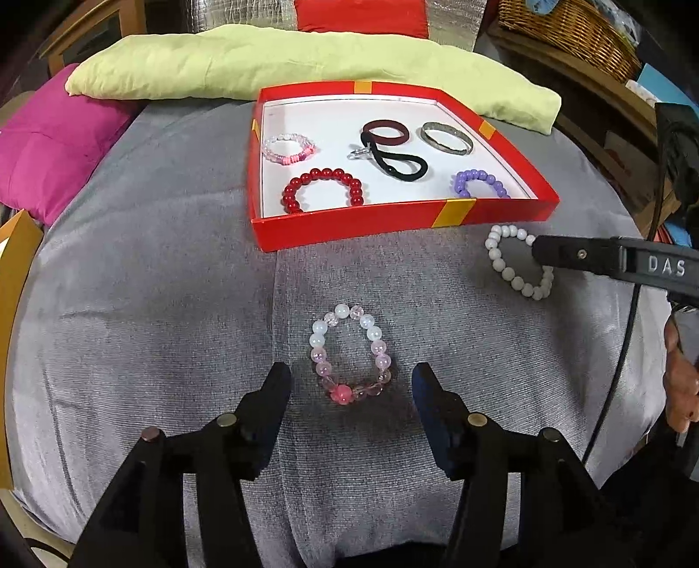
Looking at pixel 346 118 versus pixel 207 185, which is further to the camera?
pixel 346 118

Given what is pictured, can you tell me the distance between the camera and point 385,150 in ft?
0.741

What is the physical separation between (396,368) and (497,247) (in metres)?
0.125

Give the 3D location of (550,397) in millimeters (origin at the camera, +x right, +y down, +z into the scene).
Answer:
(132, 64, 129)

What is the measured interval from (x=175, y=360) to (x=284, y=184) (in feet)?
0.498

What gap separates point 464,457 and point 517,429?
0.090 metres

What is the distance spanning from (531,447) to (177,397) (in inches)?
6.43

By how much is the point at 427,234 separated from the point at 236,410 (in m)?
0.161

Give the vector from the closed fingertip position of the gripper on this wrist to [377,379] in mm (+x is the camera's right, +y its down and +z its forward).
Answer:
(15, 6, 1)

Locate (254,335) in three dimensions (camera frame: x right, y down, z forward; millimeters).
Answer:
(-51, 19, 138)

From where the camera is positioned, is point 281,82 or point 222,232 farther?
point 281,82

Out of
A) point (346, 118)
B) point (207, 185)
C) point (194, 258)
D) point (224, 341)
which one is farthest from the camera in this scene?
point (346, 118)

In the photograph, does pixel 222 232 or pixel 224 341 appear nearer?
pixel 224 341

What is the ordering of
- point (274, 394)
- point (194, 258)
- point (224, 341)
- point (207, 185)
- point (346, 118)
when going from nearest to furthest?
point (274, 394) → point (224, 341) → point (194, 258) → point (207, 185) → point (346, 118)

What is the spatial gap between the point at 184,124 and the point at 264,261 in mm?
291

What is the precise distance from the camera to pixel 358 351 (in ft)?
0.453

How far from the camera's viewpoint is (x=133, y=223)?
0.175 m

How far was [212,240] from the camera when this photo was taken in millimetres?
169

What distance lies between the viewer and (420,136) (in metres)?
0.248

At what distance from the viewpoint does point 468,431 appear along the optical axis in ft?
0.235

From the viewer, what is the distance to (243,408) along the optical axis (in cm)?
8.0

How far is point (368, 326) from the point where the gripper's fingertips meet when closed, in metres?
0.026

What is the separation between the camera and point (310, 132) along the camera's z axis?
0.238m

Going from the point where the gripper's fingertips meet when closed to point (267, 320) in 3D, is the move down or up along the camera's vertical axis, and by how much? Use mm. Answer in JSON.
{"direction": "up", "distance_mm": 23}

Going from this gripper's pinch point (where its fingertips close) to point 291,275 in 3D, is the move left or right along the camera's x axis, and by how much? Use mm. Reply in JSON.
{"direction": "left", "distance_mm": 34}

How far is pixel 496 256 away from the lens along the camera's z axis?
0.564ft

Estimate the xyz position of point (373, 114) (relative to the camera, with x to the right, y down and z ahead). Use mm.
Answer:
(30, -226, 269)
